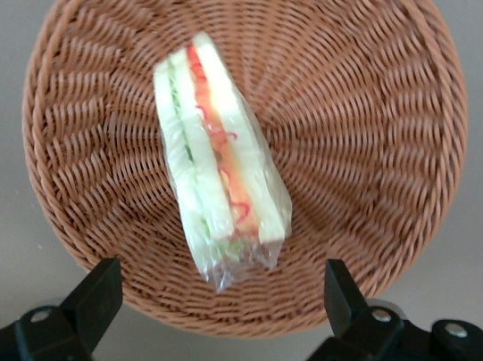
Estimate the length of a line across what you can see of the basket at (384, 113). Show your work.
Real size: about 29.1 cm
Edge pixels: (23, 135), (466, 135)
Size in pixels = 466 - 23 = 443 px
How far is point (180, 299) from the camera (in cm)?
26.1
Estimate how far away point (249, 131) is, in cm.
18.2
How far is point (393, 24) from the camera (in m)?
0.226
